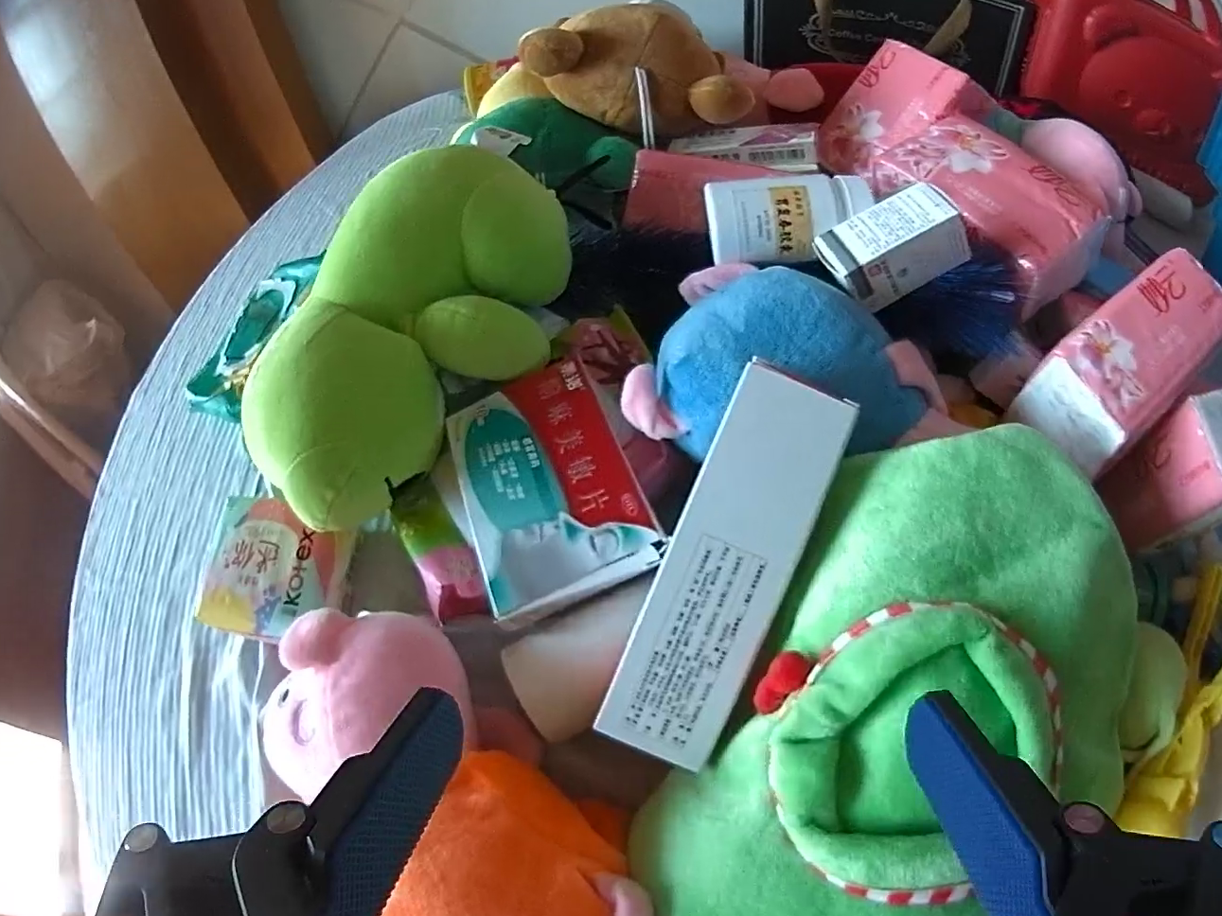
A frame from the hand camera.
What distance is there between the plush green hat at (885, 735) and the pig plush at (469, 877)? about 13.7 cm
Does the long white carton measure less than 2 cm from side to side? no
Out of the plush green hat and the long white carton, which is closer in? the plush green hat
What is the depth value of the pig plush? about 15.5 cm
